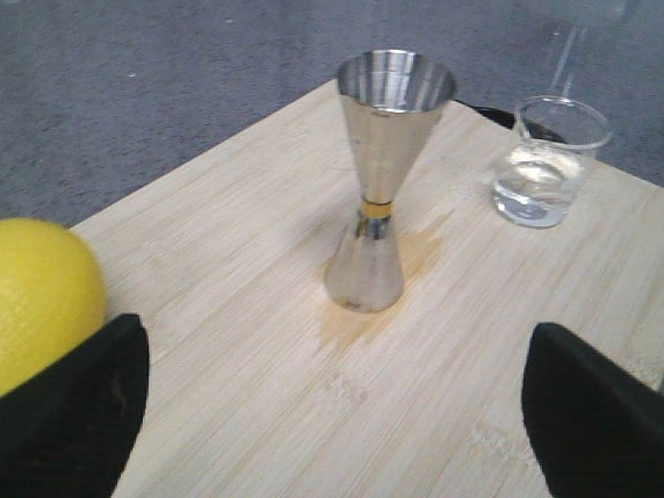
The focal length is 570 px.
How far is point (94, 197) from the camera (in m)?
0.350
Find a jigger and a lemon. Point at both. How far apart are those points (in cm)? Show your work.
Jigger: pixel (379, 179), depth ≈ 23.5 cm
Lemon: pixel (22, 302), depth ≈ 19.6 cm
Gap across the image ≈ 13.1 cm
Depth gap = 23.5 - 19.6 = 3.9 cm
Distance = √(gap across the image² + depth gap²) = √(13.1² + 3.9²) = 13.7 cm
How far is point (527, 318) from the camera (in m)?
0.282
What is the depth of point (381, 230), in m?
0.261
